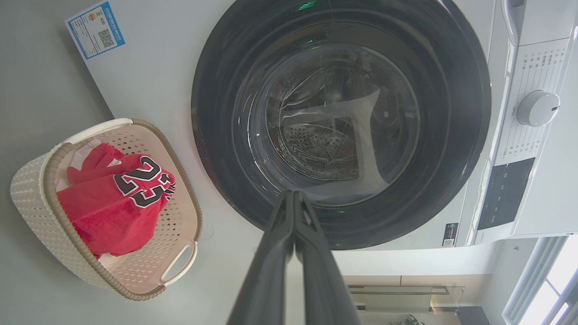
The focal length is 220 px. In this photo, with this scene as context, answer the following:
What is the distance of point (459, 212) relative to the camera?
35.9 centimetres

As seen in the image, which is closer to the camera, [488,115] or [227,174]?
[488,115]

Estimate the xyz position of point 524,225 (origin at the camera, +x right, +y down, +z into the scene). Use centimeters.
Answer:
(40.9, 11.5, 37.1)

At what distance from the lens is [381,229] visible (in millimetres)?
367

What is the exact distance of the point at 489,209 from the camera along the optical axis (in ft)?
1.16

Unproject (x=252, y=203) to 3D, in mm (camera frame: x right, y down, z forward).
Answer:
(-67, 81, 401)

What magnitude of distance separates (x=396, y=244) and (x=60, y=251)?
491mm

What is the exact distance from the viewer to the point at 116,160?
284 millimetres

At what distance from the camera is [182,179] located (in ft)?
1.26

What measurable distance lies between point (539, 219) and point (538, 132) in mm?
191

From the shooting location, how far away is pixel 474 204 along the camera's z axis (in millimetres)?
348

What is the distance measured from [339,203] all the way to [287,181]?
0.347 feet

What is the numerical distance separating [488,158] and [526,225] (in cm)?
19.0

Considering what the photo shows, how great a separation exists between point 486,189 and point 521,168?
56mm

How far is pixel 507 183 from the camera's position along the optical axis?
1.074ft

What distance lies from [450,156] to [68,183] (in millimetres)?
521

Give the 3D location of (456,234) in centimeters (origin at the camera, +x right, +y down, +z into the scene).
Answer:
(29.1, 13.2, 38.3)

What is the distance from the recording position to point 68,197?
10.57 inches

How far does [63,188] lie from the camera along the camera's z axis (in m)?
0.28

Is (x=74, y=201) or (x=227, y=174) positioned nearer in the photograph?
(x=74, y=201)
